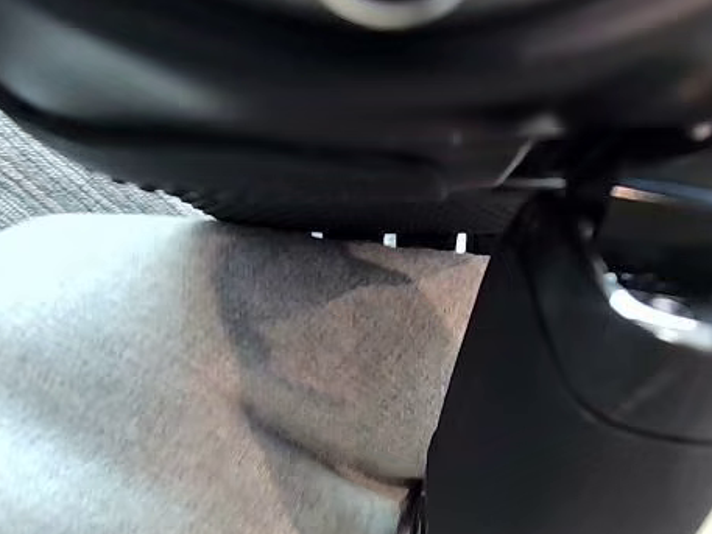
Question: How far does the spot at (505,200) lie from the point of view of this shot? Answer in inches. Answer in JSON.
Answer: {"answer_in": 2.7}

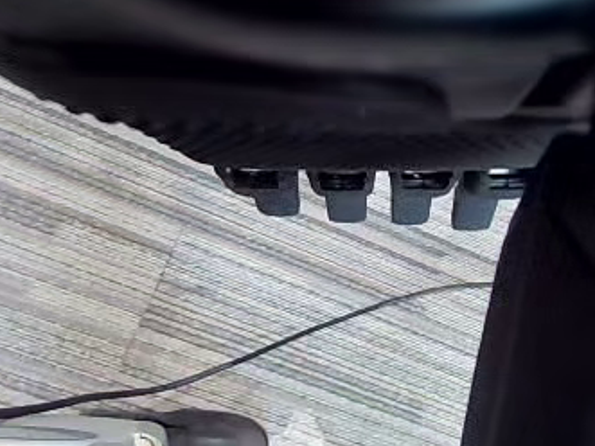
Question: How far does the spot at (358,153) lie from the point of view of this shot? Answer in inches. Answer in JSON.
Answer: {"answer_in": 2.9}

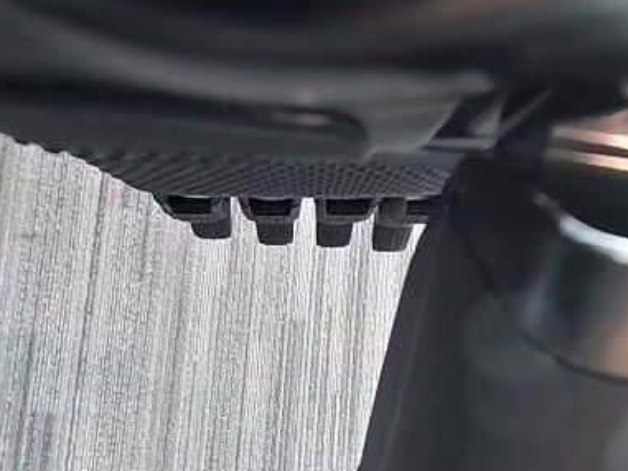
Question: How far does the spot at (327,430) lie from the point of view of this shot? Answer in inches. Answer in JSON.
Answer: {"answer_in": 25.3}

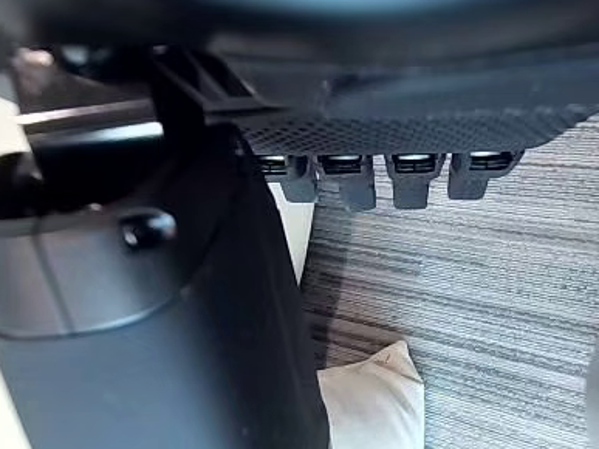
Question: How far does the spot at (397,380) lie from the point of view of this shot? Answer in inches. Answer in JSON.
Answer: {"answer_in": 21.6}

